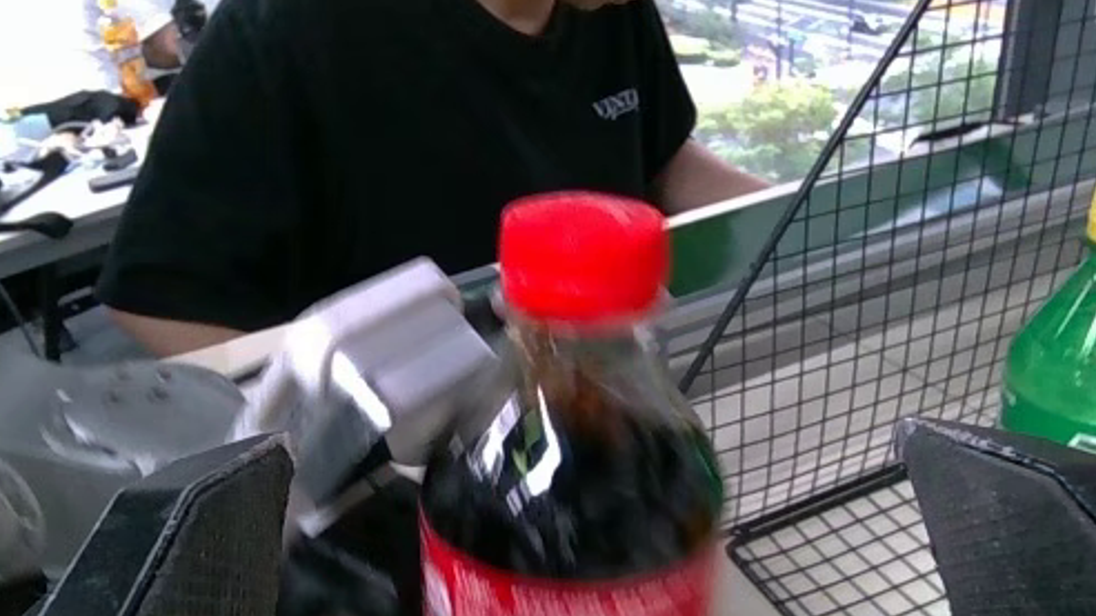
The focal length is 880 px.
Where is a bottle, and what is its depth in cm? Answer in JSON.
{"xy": [574, 494], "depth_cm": 16.8}
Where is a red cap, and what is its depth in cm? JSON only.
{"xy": [583, 254], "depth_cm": 16.0}
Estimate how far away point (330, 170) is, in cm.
70.2
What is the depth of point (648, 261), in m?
0.164
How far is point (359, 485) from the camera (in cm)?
21.4
